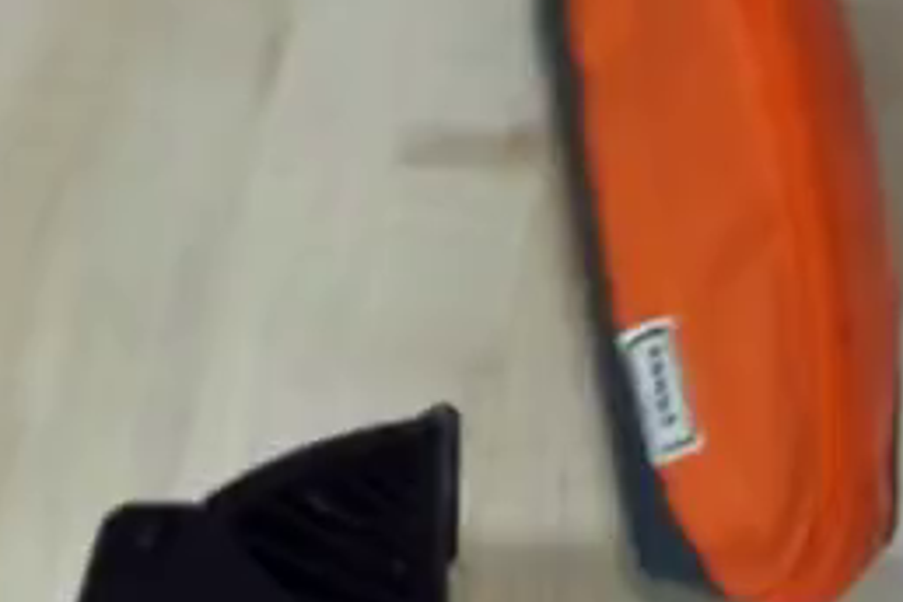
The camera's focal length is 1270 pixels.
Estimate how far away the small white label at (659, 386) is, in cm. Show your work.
Physical span ≈ 3.7 cm
Endpoints: (644, 323), (676, 455)
Apparent span = √((676 - 644)² + (455 - 323)²) = 136 px
Depth = focal length × physical span / apparent span = 1270 × 3.7 / 136 = 34.6 cm
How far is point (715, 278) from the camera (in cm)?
32.8
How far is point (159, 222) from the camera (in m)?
0.406
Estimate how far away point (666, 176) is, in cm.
34.3
